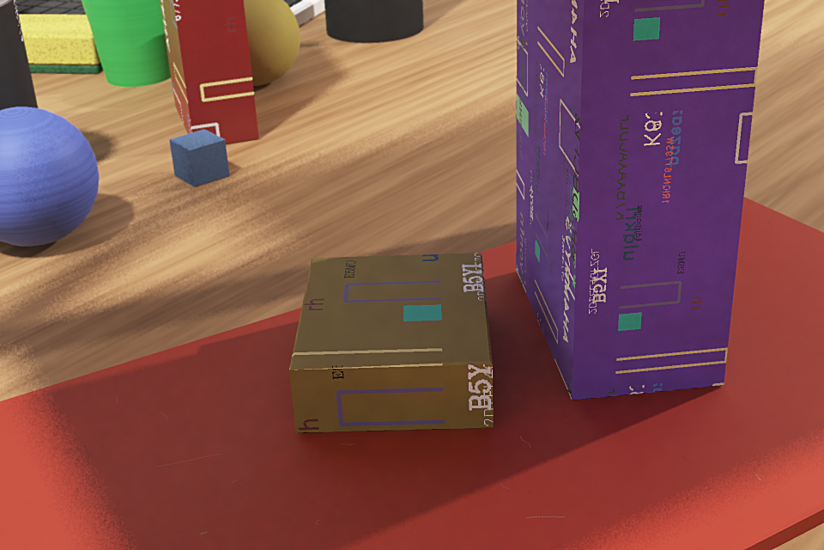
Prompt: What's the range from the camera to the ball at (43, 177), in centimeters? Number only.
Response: 51.0

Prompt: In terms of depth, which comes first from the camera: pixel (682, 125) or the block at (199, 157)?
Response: pixel (682, 125)

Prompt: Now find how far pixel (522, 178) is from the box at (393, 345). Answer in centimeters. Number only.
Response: 10.7

